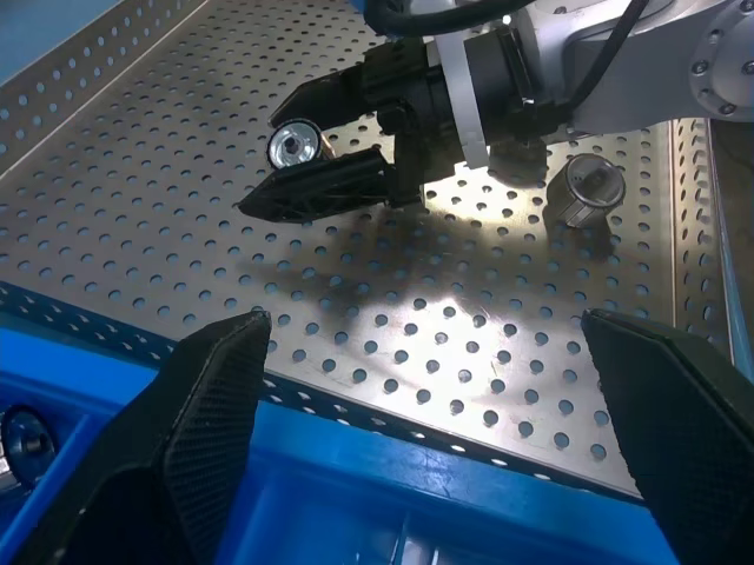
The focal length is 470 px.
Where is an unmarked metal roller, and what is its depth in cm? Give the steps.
Location: (587, 188)
Edges: (559, 218), (612, 165)
Span in the image = sqrt((612 - 559)**2 + (218 - 165)**2) = 75 px
Physical span ~ 4.1 cm
Distance = focal length * physical span / span in the image = 470 * 4.1 / 75 = 25.7 cm
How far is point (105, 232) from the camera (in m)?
0.271
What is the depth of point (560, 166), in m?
0.290
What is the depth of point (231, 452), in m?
0.078
